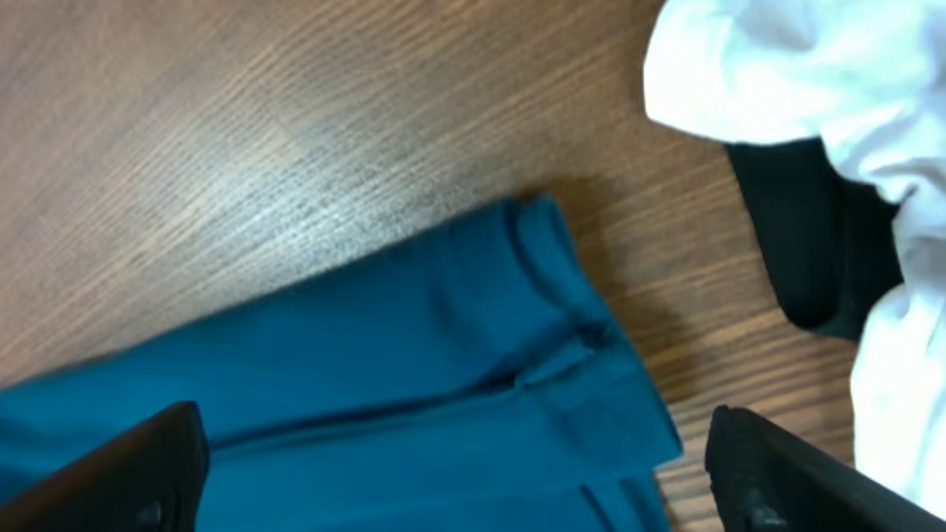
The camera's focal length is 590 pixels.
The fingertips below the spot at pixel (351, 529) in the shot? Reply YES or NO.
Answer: NO.
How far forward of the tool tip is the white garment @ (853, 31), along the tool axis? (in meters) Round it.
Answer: Approx. 0.04 m.
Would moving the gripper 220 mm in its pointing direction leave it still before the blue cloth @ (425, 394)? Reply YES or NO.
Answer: NO
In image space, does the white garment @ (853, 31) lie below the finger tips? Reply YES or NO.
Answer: NO.
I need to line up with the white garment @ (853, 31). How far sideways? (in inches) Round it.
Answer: Roughly 3 in right.
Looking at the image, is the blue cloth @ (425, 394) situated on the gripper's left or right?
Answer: Left, as far as I can tell.
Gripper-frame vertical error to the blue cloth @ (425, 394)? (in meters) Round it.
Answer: Move the gripper 0.08 m down.
